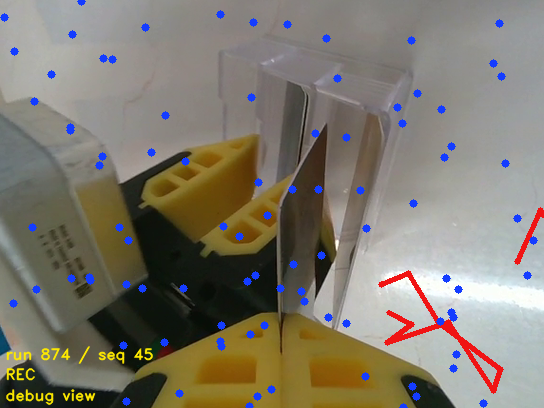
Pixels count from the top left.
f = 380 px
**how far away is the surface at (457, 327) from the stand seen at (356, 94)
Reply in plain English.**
They're about 130 mm apart.

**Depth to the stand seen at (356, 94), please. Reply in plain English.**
About 172 mm from the camera.

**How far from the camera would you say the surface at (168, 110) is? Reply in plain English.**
305 mm, roughly.

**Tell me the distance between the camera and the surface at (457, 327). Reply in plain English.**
Maybe 193 mm.

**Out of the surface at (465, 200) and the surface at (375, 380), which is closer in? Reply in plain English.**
Looks like the surface at (375, 380).

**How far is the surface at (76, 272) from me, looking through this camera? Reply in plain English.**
Somewhere near 83 mm.

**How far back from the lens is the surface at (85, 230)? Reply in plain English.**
Approximately 80 mm.

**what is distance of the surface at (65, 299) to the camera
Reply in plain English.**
Its depth is about 83 mm.

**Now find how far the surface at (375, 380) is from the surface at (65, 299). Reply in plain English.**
That's roughly 67 mm.

